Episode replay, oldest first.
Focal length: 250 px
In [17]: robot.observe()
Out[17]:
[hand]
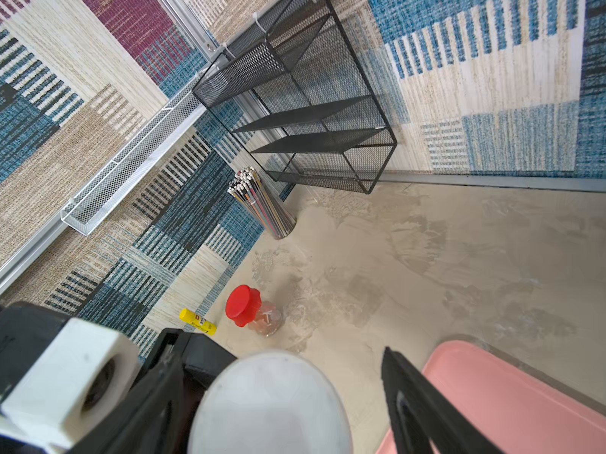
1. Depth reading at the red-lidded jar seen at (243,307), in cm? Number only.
46.6
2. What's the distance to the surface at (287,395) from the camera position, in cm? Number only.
8.8
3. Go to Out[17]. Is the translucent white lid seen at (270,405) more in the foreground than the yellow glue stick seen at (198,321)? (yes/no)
yes
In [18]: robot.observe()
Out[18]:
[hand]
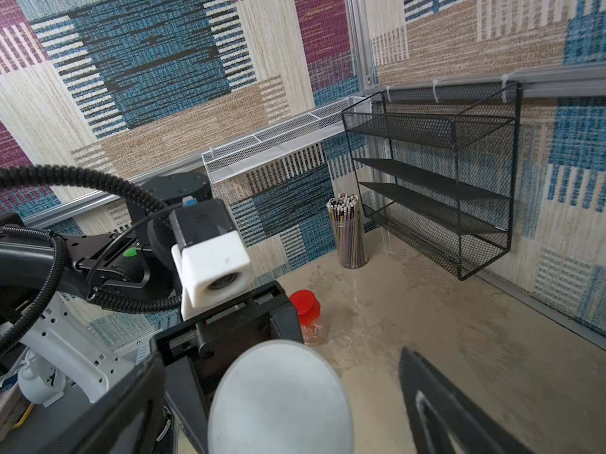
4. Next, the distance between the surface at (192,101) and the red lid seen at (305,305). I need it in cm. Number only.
51.8
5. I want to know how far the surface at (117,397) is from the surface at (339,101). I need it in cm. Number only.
75.6
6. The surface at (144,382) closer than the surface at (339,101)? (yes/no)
yes
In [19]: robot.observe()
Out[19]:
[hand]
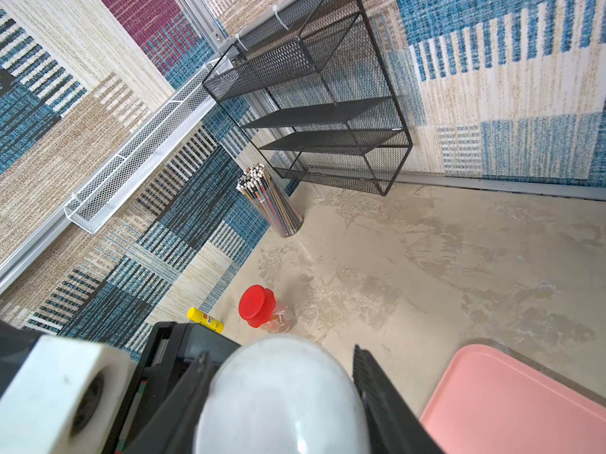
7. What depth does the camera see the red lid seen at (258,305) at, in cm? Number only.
47.0
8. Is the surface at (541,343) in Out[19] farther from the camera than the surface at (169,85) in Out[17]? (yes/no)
no
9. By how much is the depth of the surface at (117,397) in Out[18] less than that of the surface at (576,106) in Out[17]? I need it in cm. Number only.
28.9
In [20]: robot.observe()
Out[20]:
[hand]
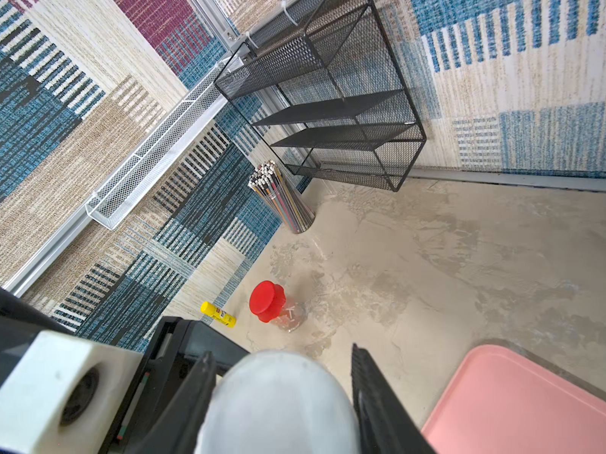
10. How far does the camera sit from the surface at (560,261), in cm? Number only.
37.3
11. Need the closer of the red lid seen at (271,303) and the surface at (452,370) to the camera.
surface at (452,370)
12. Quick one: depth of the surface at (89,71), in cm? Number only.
48.0
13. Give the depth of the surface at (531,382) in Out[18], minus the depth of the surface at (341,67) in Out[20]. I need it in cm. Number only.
-9.9
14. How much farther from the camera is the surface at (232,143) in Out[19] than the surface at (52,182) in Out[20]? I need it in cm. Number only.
23.3
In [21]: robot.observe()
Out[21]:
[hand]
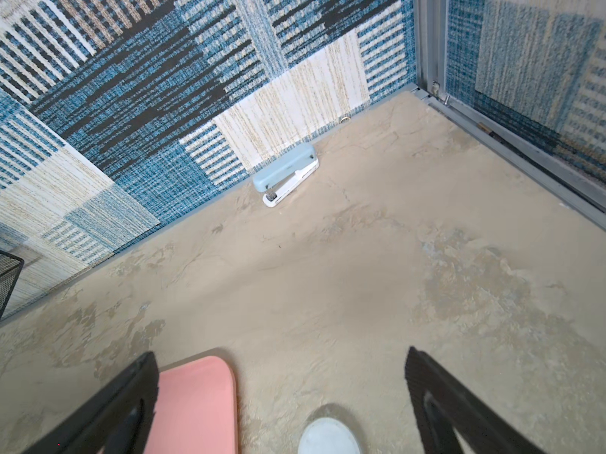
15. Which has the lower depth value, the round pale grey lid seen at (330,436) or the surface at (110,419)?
surface at (110,419)
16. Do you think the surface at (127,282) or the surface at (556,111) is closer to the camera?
surface at (556,111)
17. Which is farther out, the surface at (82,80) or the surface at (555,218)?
surface at (82,80)
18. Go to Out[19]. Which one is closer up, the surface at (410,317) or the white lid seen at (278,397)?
white lid seen at (278,397)
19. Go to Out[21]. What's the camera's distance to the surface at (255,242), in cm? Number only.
38.0
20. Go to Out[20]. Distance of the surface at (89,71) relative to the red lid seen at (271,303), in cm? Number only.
56.7
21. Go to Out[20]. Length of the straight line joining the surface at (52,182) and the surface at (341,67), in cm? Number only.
63.2
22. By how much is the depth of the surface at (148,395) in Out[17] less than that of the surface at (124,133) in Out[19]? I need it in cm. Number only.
46.6
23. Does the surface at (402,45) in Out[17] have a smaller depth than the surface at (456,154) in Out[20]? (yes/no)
yes
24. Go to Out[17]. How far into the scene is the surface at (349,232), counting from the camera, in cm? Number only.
57.8
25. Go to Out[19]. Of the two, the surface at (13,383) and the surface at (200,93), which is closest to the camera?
surface at (13,383)
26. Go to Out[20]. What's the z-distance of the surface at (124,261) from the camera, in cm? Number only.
59.3
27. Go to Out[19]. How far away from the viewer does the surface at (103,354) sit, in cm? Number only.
8.1
